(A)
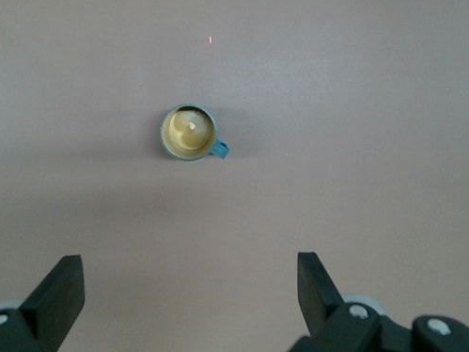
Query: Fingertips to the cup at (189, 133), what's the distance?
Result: Around 428 mm, I'd say.
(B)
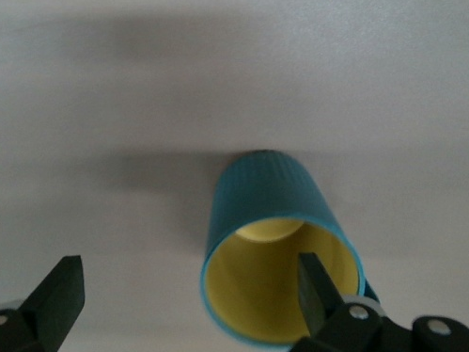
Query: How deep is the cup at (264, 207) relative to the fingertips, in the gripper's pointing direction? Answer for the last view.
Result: It's 27 mm.
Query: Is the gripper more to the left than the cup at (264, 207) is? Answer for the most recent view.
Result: Yes
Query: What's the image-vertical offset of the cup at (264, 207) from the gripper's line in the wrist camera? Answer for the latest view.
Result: Just 15 mm up.
